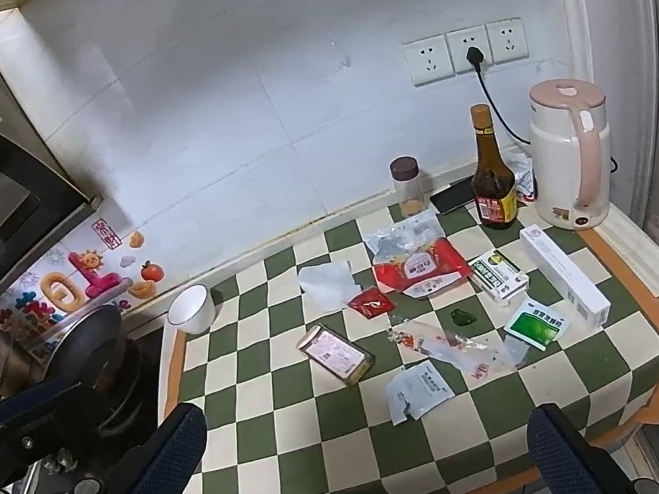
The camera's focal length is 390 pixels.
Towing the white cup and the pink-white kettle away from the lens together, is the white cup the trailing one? no
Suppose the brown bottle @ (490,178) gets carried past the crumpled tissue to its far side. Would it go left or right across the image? left
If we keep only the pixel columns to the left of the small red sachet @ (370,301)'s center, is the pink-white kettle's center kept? no
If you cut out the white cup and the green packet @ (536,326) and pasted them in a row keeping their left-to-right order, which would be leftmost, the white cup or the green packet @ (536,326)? the white cup
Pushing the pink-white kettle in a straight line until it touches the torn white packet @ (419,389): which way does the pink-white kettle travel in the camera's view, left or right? left
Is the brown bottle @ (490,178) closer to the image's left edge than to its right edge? no
